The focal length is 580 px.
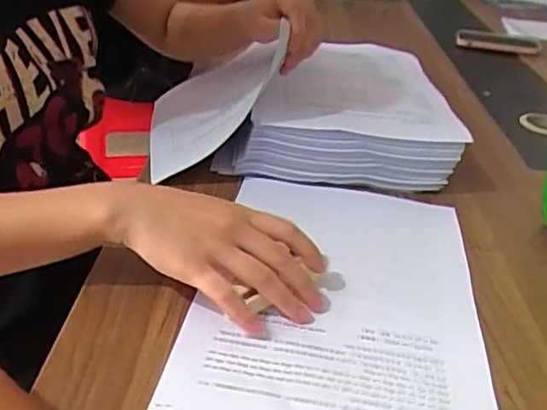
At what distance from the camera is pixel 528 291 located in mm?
491

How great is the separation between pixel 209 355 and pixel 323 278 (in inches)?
4.60

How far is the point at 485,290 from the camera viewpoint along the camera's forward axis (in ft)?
1.590

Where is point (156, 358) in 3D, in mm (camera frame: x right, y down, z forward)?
(-76, 100, 378)

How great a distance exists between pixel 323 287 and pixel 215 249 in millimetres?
100

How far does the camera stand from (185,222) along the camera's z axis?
0.397m

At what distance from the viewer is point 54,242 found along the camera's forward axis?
0.412 meters

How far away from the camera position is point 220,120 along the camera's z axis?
2.081 ft

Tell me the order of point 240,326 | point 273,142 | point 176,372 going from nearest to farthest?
1. point 176,372
2. point 240,326
3. point 273,142

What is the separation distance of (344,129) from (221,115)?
14.1cm

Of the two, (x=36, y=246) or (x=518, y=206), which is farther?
(x=518, y=206)

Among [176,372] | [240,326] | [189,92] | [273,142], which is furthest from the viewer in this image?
[189,92]

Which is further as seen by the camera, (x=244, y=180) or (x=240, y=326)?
(x=244, y=180)

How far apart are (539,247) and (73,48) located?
53.7 centimetres

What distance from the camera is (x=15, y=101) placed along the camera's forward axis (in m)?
0.565

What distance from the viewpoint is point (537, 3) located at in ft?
5.806

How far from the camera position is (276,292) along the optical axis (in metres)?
0.407

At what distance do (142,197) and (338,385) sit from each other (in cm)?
18.5

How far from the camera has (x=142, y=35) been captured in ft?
2.675

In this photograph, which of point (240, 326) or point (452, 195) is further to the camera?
point (452, 195)

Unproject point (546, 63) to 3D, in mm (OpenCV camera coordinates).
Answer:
(560, -291, 1196)

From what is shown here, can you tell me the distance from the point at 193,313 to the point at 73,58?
1.250 feet

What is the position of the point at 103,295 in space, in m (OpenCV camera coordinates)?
(-0.123, 0.065, 0.421)
